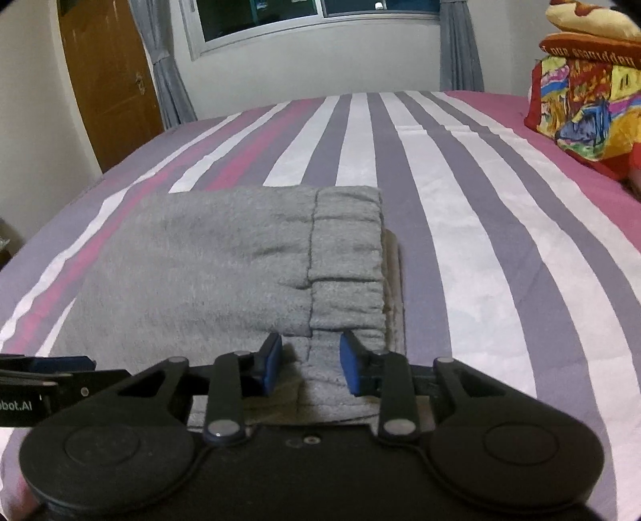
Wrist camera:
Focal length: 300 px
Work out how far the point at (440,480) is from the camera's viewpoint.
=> Around 1.6 inches
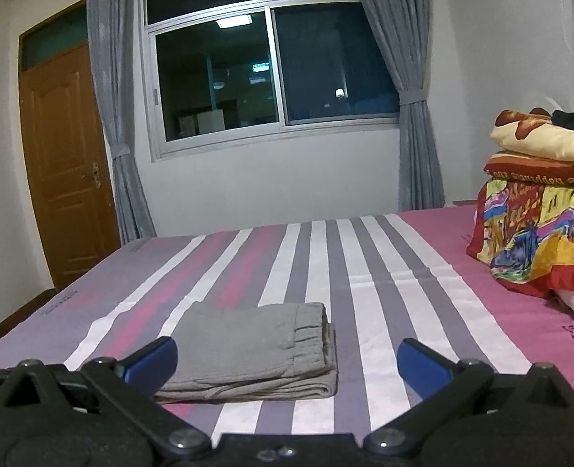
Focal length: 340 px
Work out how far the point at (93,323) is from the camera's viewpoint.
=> Around 28.8 inches
